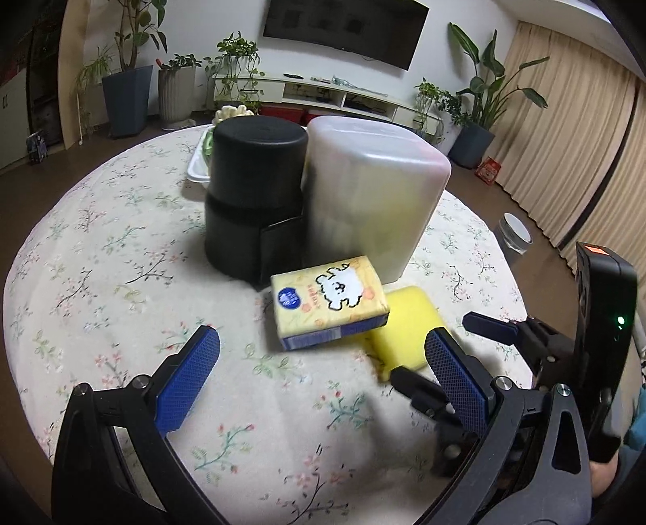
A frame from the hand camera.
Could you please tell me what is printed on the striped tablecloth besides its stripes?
It isn't striped; it has a floral print.

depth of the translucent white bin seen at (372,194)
15.7 cm

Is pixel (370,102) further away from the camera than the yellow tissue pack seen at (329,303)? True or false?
true

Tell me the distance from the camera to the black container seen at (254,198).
15.5 cm

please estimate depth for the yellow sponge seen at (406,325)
17.3 cm

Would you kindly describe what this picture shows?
Black gripper jaws with blue pads reach toward a round table with a floral cloth, holding a black container, a translucent container, a yellow packet with a white cartoon animal and a yellow sponge-like item, in a living room with potted plants, a wall-mounted TV and beige curtains.

